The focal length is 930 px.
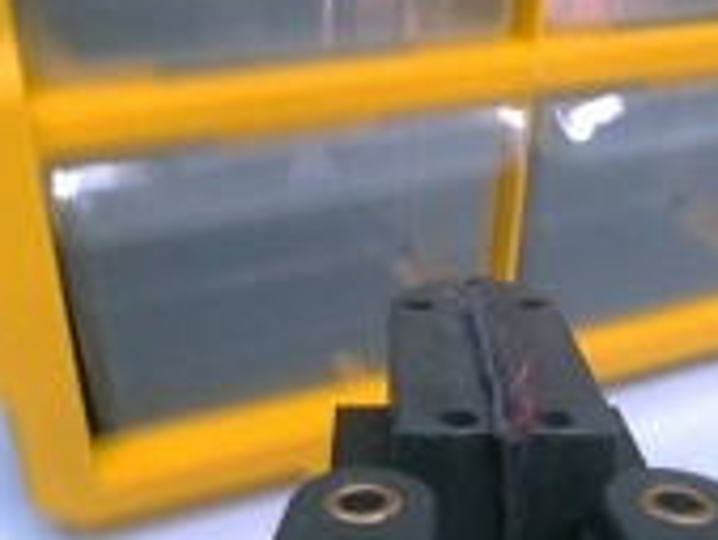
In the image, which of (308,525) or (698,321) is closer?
(308,525)

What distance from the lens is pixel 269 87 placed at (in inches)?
8.11

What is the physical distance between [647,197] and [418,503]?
22.4 cm

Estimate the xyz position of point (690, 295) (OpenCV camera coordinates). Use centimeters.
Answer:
(11.1, 0.9, 30.8)

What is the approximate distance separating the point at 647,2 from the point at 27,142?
0.158 m

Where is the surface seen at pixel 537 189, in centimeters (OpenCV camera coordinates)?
(5.0, -2.2, 25.8)

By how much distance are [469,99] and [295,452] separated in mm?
107

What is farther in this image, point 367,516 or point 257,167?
point 257,167

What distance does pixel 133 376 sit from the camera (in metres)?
0.236

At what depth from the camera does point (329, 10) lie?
210mm

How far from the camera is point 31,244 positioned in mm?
194

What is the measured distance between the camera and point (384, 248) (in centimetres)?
24.9

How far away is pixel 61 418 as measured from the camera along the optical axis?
22.0 centimetres

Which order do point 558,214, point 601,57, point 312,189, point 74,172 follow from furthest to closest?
point 558,214 → point 601,57 → point 312,189 → point 74,172

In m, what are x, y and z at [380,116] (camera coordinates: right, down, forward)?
(0.005, -0.036, 0.221)

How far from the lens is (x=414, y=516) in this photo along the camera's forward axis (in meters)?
0.072

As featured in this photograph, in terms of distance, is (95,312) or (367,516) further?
(95,312)

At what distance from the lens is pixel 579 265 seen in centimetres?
28.1

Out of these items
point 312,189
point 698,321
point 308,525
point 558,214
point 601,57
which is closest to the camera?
point 308,525

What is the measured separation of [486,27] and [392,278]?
71mm

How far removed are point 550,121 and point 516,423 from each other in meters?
0.166

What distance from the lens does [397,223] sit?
0.803 ft
